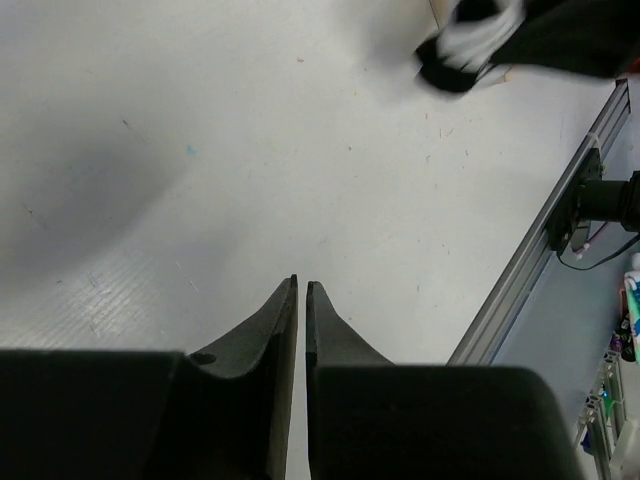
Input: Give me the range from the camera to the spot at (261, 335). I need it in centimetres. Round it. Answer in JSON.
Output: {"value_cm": 9}
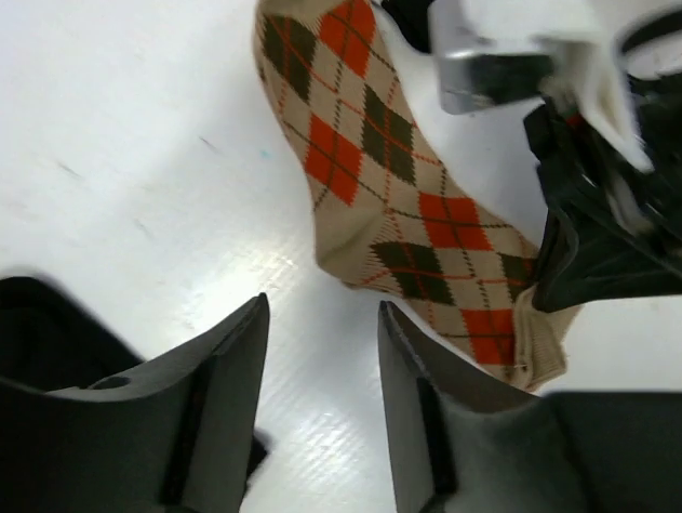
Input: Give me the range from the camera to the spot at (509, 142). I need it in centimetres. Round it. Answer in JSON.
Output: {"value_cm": 26}
